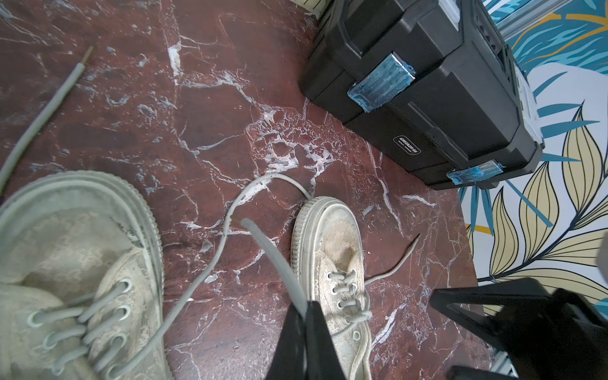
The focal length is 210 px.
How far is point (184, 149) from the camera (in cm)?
23.2
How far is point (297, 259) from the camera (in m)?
0.257
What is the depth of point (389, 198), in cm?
40.8
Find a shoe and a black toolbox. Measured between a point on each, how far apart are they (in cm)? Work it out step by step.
Shoe: pixel (81, 257), depth ~ 14.5 cm
Black toolbox: pixel (450, 124), depth ~ 30.8 cm
Offset in the image plane ~ 38.9 cm
Depth offset = 30.8 - 14.5 = 16.3 cm
Distance = sqrt(offset in the image plane**2 + depth offset**2) = sqrt(38.9**2 + 16.3**2) = 42.2 cm
